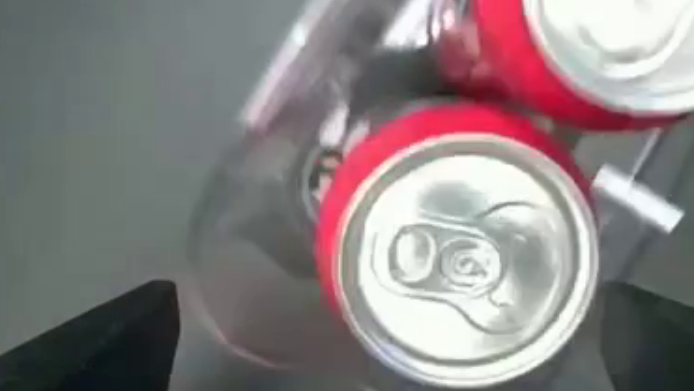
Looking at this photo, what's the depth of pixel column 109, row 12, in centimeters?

Roughly 25 cm.

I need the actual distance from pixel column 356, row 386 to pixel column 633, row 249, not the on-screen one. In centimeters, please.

Roughly 14 cm.

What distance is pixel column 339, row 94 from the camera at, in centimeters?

25 cm from the camera.

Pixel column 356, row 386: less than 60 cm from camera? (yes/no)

yes

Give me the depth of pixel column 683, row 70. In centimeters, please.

12 cm.

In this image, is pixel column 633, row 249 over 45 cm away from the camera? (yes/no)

no

